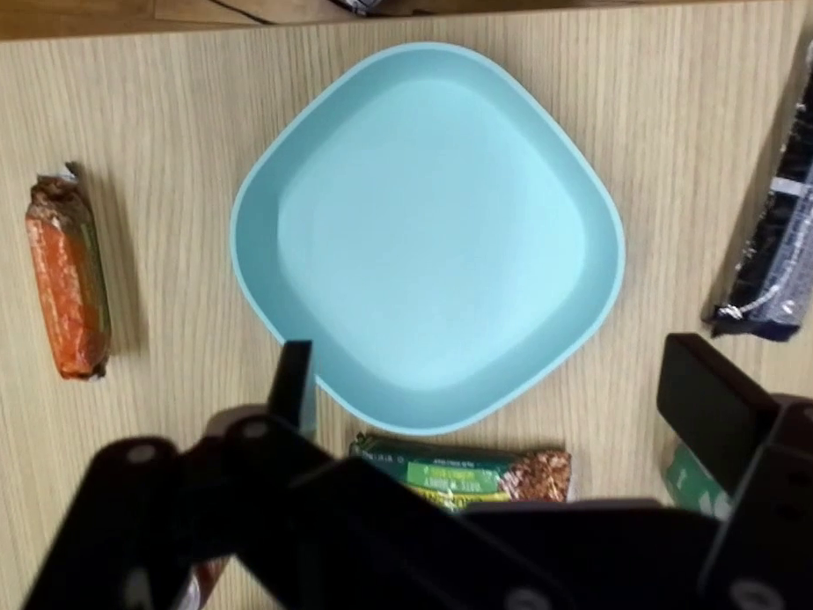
How long is the orange bar @ column 67, row 280 from one end to the other? (in cm) Digits only. 12.0
Find the true width of the pale blue tray @ column 432, row 235. (in cm) Digits only. 18.7
Estimate the true distance between the silver-black bar @ column 810, row 184 and the orange bar @ column 67, row 280. (in cm) Digits only. 39.1
